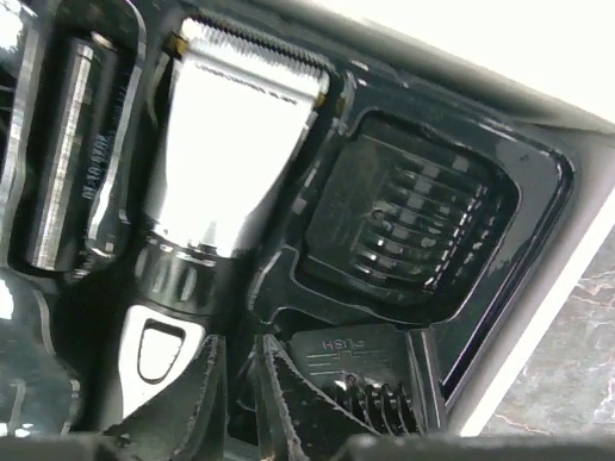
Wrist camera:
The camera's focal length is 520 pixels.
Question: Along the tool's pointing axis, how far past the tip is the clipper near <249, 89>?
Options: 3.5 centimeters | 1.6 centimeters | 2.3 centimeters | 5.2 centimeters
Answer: 5.2 centimeters

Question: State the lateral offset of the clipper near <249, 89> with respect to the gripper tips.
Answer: right: 0.2 centimeters

